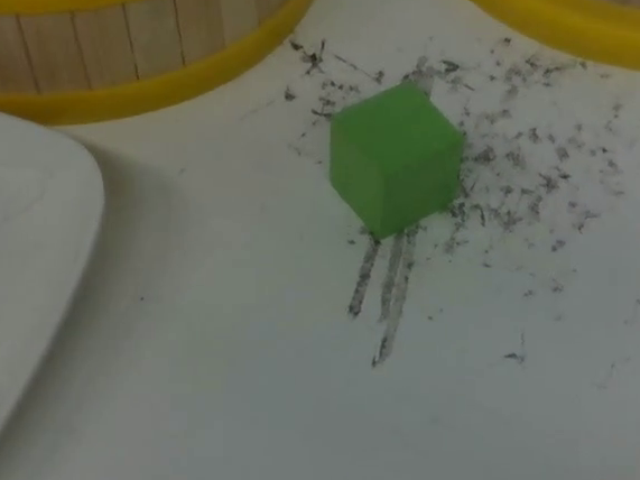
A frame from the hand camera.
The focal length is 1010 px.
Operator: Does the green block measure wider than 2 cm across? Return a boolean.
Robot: true
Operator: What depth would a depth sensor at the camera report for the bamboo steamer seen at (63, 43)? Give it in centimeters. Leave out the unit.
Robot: 35.8
